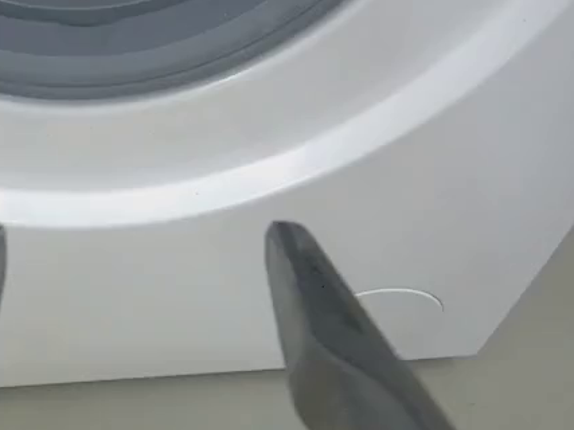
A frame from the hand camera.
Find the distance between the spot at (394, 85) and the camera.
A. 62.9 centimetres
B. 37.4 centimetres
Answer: B.
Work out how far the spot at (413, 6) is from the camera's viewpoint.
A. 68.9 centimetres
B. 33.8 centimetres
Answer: B.
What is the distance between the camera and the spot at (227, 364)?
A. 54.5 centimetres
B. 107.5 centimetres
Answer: A.
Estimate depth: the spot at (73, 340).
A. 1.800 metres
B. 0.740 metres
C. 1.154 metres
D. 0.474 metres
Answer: D.
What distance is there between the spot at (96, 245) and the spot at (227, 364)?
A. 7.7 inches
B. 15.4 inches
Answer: A.
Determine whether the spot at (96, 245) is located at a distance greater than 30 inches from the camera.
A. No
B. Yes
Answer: A.
